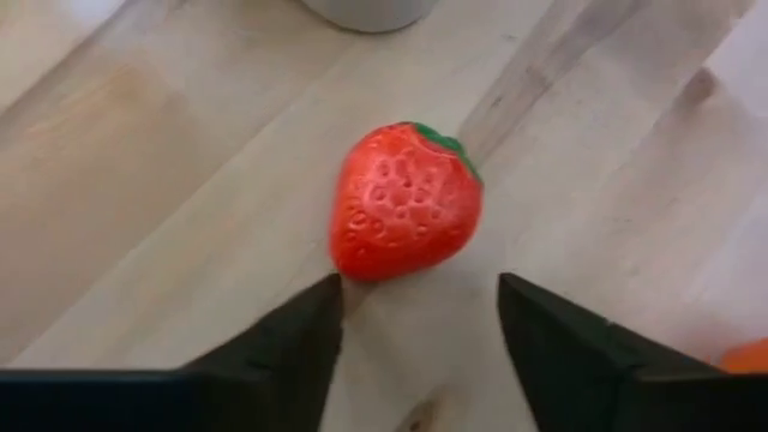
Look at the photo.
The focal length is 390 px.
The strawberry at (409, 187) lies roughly 3.1 centimeters from the fingertips.
